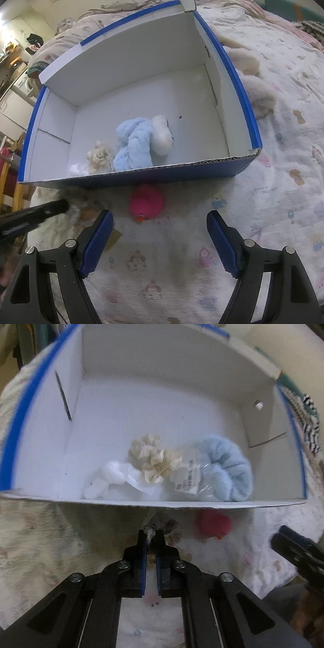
Input: How much distance separates the camera from the spot at <72, 418> (centimetres)? Return JSON.
Output: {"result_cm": 17.0}
Input: Is the blue-edged white cardboard box seen at <35, 406> more remote from the camera than the spot at <86, 569>? Return JSON.
Output: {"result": false}
Input: distance the blue-edged white cardboard box seen at <35, 406> and the spot at <95, 435>
(Unit: centimetres) Return JSON.
Output: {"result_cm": 11.3}
Input: Estimate the camera's range to the cream scrunchie seen at <155, 459>. (Unit: centimetres) Return JSON.
Output: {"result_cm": 17.1}
Input: Which is the more distant of the pink soft duck seen at <213, 523> and the spot at <255, 524>? Return JSON.
Output: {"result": "spot at <255, 524>"}
Input: Which has the larger distance to the camera, the small brownish patterned scrunchie seen at <162, 523> or the spot at <50, 486>? Return JSON.
Output: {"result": "small brownish patterned scrunchie seen at <162, 523>"}
